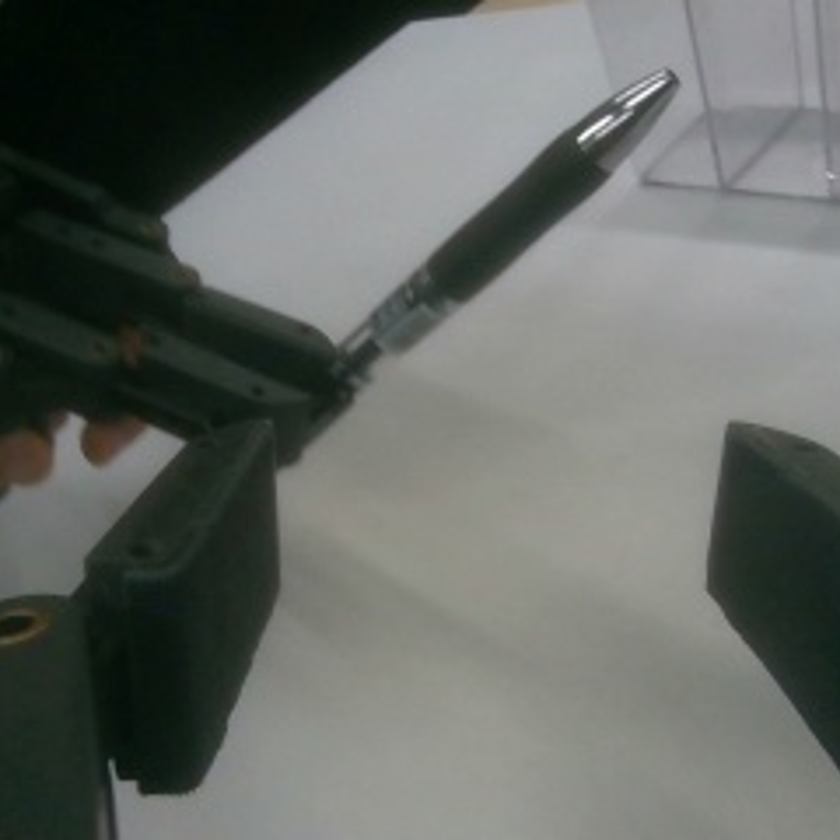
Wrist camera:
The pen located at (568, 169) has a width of 1 centimetre.
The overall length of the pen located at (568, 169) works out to 9 centimetres.
